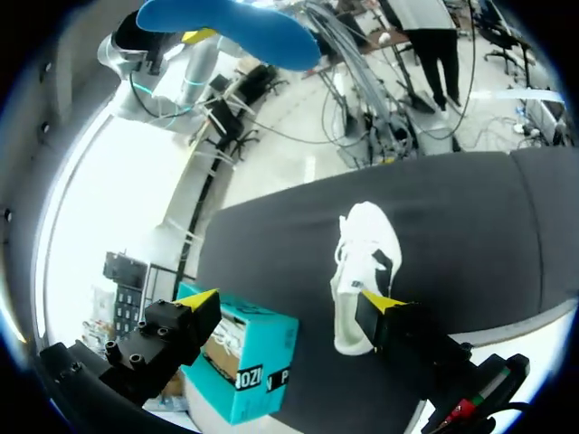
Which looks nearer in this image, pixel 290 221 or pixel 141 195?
pixel 290 221

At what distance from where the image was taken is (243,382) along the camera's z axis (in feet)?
0.86

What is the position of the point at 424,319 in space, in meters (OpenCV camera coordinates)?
(0.060, 0.044, 0.061)

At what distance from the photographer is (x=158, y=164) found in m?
2.47

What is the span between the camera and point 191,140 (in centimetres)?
271.6

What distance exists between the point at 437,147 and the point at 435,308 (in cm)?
106.6

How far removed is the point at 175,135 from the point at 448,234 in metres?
3.73

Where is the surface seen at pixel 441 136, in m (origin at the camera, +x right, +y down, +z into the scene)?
(0.881, -0.497, 0.759)

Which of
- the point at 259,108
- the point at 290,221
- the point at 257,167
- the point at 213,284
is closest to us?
the point at 290,221

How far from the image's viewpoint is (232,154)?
3.06 metres

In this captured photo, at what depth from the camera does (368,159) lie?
1.13 meters

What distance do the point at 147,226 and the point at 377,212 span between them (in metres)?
3.01

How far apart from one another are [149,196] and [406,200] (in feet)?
10.29

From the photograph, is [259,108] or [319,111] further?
[259,108]

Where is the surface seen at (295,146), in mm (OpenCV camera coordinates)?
(64, -855, 2063)

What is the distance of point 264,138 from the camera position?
8.673ft

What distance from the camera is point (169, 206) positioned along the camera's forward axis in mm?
2140

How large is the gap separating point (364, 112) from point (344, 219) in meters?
1.16

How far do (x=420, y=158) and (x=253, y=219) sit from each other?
56.3 cm

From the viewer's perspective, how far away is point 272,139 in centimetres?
247.0

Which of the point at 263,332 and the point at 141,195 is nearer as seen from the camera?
the point at 263,332

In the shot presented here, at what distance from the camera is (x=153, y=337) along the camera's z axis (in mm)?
47

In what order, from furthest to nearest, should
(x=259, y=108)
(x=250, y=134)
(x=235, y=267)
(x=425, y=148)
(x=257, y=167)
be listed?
(x=259, y=108) > (x=250, y=134) > (x=257, y=167) > (x=425, y=148) > (x=235, y=267)
